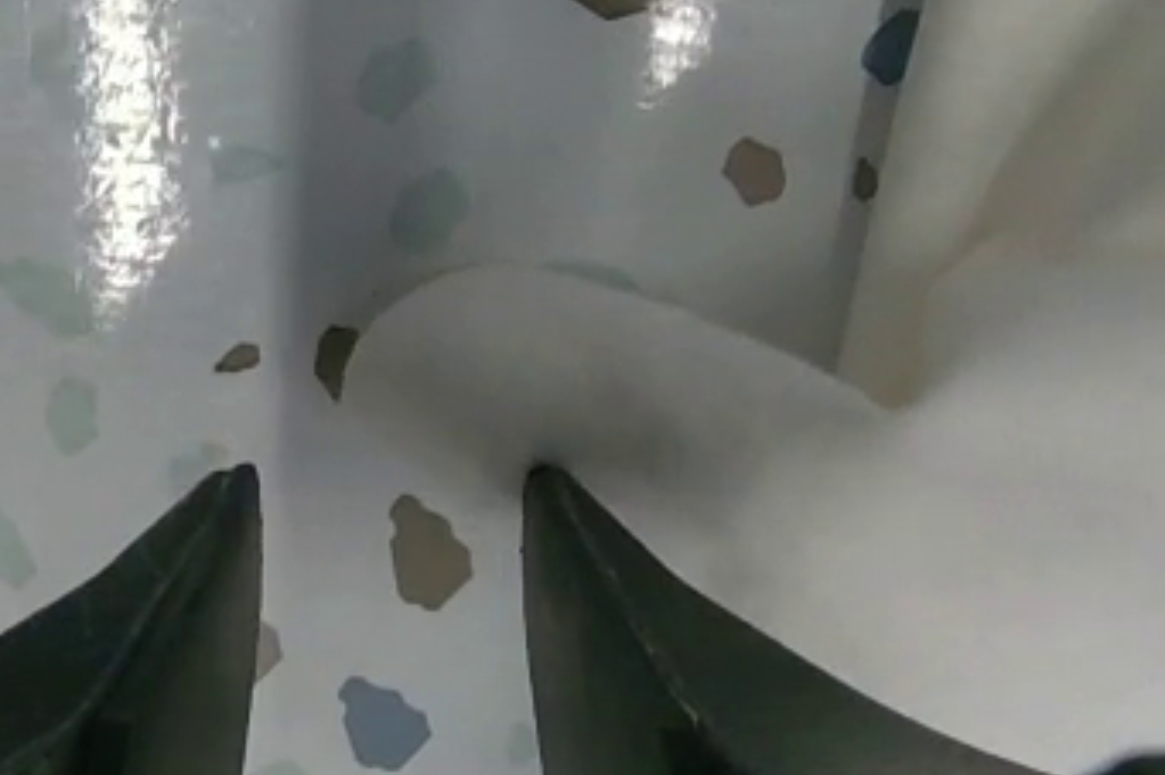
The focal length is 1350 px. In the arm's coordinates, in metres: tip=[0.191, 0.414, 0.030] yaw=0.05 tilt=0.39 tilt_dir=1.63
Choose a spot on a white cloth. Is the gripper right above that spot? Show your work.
White cloth: pixel (1149, 506)
Going straight down, the gripper lands at: (389, 407)
Offset right in the image ≈ 0.069 m
Offset up in the image ≈ 0.016 m, ignoring height (the point only appears below the landing spot because of the viewpoint)
Image right, in the arm's axes = (cos(yaw), sin(yaw)) = (cos(0.05), sin(0.05)) = (0.999, 0.050)
Image up, in the arm's axes = (-sin(yaw), cos(yaw)) = (-0.050, 0.999)
Move = offset right · image right + offset up · image up = 0.069 · (0.999, 0.050) + 0.016 · (-0.050, 0.999) = (0.068, 0.019) m
Goal = tip + move = (0.191, 0.414) + (0.068, 0.019) = (0.259, 0.433) m
Distance to move = √(0.068² + 0.019²) = 0.071 m
Lined up (within 0.02 m)? 0.071 ≥ 0.02, so no
